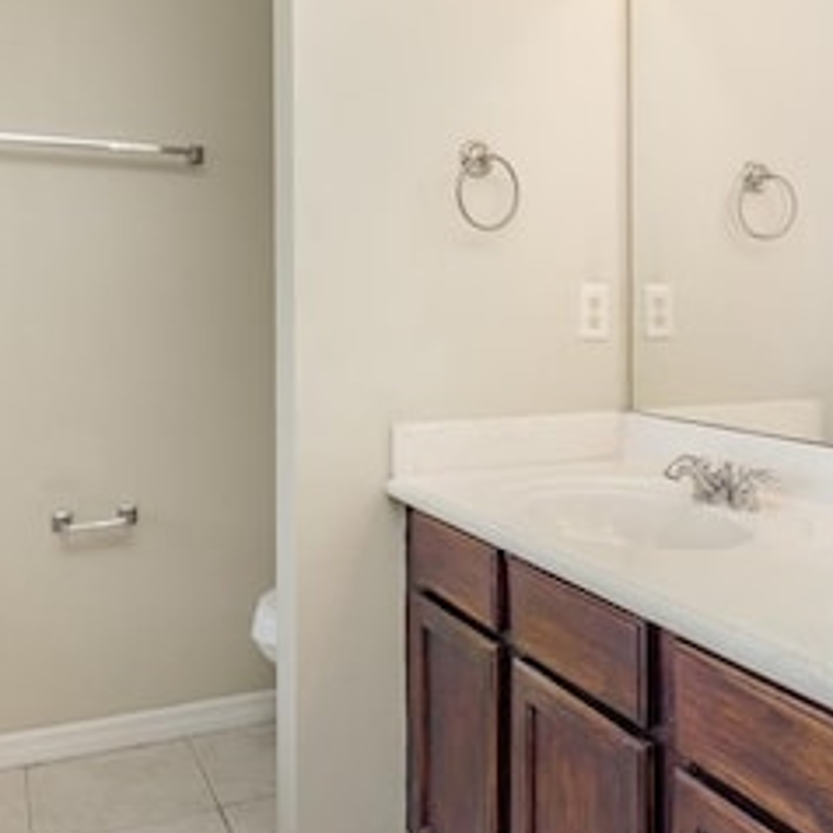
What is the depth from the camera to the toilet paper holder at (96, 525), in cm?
249.2
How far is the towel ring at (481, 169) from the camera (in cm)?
197.9
